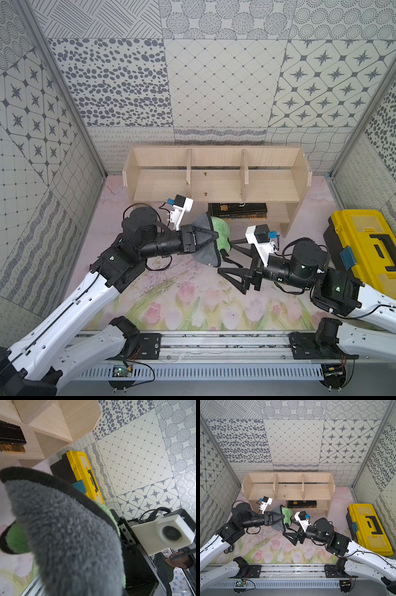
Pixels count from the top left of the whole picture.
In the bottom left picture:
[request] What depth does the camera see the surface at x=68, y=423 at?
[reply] 350 mm.
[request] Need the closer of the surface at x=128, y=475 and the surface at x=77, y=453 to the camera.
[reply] The surface at x=77, y=453.
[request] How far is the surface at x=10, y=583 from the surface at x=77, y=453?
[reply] 524 mm.
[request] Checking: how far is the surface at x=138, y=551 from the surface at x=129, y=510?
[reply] 593 mm.
